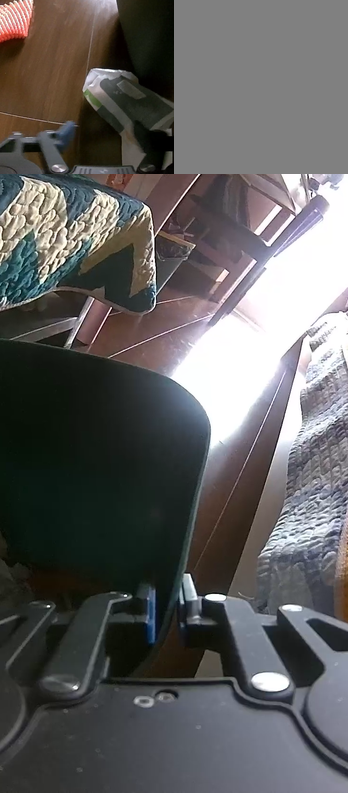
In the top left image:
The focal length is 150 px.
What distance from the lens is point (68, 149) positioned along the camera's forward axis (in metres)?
0.181

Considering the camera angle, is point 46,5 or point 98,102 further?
point 46,5

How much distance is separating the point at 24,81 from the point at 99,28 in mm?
141

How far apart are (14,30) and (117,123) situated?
0.648ft

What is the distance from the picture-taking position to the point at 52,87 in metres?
0.200

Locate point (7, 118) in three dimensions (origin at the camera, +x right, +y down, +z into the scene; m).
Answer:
(-0.109, 0.041, 0.183)

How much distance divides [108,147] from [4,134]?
0.143 metres

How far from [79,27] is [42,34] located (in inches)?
2.32

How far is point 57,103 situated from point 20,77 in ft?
0.214

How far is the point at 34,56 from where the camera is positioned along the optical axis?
0.682 feet

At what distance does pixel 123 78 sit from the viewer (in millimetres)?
193

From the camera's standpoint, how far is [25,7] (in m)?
0.212

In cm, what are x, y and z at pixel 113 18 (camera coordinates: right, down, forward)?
(4.3, -11.8, 23.9)

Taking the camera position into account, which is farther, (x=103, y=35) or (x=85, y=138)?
(x=103, y=35)

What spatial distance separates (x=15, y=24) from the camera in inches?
7.86

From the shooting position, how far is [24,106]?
18.9cm

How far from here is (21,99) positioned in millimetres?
191

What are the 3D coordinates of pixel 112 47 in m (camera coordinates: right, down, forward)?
(0.039, -0.060, 0.223)

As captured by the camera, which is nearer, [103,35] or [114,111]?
[114,111]

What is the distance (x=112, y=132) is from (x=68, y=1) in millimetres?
229

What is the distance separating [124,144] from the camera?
0.615 ft
